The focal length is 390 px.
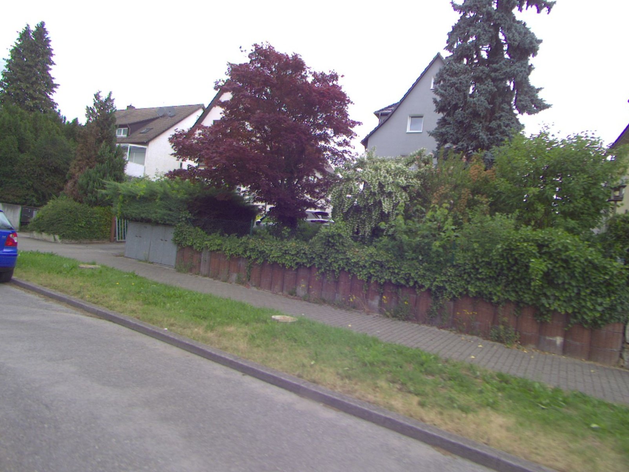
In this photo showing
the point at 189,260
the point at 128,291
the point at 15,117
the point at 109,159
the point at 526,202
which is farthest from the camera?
the point at 15,117

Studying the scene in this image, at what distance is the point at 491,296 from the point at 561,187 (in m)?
3.02

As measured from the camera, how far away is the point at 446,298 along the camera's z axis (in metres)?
7.63

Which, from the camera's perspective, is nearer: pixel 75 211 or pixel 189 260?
pixel 189 260

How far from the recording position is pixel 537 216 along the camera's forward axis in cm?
848

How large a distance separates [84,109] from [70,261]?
10596mm

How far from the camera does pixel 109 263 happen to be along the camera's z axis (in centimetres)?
1198

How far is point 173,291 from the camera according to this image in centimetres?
776

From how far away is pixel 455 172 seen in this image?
1069 centimetres

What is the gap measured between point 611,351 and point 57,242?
18.5 m

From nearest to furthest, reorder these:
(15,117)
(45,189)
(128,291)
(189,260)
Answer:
(128,291), (189,260), (45,189), (15,117)

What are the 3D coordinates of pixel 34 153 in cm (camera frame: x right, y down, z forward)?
(-1400, -394, 2060)

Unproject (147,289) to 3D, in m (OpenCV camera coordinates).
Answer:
(-3.34, 1.03, 8.03)

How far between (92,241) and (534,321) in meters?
17.2

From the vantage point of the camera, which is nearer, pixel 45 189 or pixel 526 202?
pixel 526 202

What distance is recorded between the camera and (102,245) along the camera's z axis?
16.9 m

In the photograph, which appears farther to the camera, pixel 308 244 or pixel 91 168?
pixel 91 168

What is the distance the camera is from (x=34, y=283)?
310 inches

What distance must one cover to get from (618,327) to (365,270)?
15.5ft

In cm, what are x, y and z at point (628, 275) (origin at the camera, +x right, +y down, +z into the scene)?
(521, 63, 609)

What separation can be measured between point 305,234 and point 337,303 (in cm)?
547

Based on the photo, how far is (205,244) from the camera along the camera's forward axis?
11.6 m

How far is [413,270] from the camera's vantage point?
804 cm
